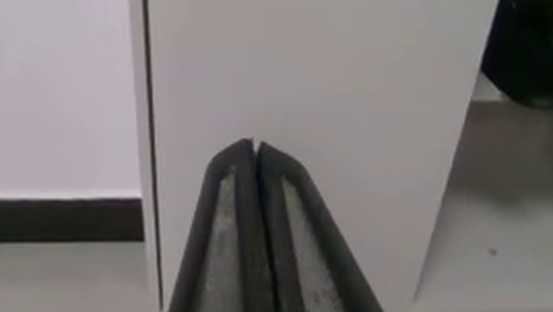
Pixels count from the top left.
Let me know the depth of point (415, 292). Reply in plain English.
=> In camera coordinates, point (415, 292) has a depth of 49.4 cm.
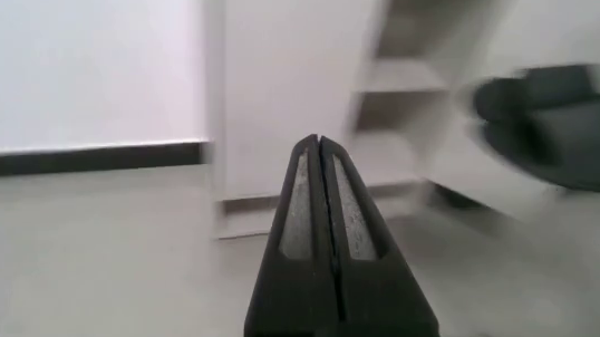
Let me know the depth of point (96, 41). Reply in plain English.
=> In camera coordinates, point (96, 41) has a depth of 52.7 cm.
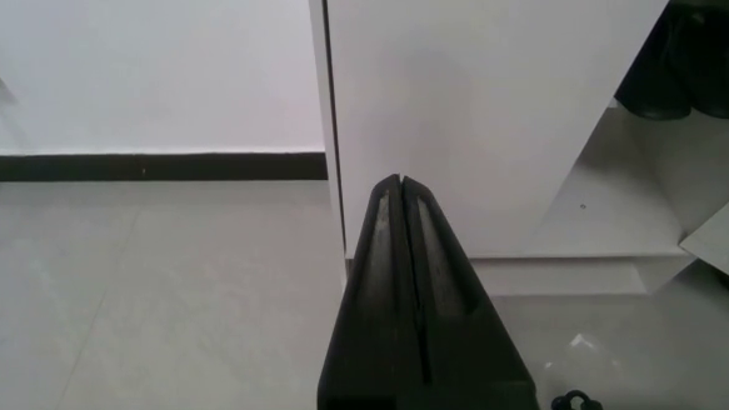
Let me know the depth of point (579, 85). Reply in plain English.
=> In camera coordinates, point (579, 85) has a depth of 25.6 cm.
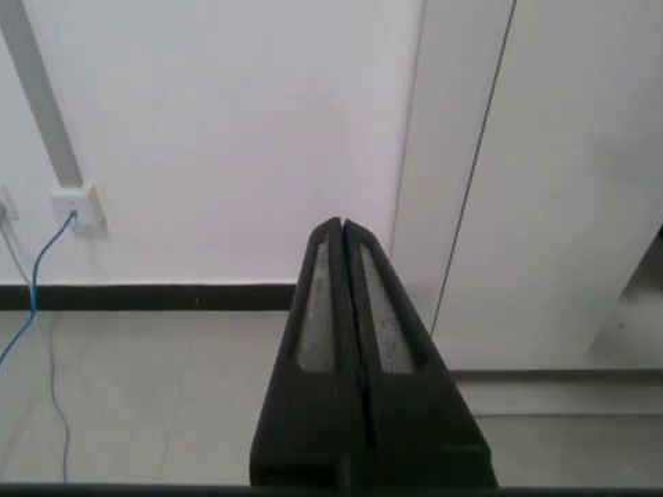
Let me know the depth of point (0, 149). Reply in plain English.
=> In camera coordinates, point (0, 149) has a depth of 53.1 cm.
